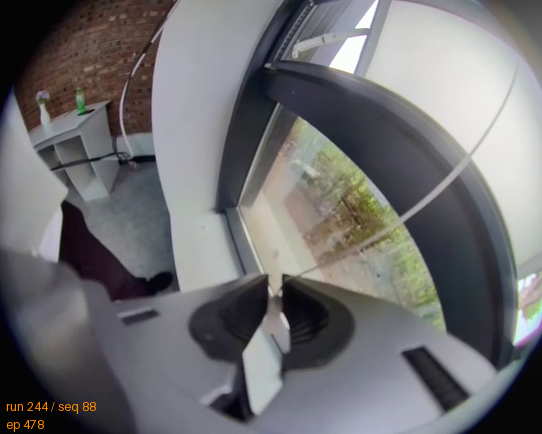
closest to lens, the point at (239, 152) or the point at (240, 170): point at (239, 152)
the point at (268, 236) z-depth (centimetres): 79.2
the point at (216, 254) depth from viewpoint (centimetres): 57.3
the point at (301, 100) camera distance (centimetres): 17.8
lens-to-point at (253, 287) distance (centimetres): 8.6
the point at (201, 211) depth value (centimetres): 66.6
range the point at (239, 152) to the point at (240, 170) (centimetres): 9.2
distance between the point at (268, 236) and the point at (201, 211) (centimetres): 43.3
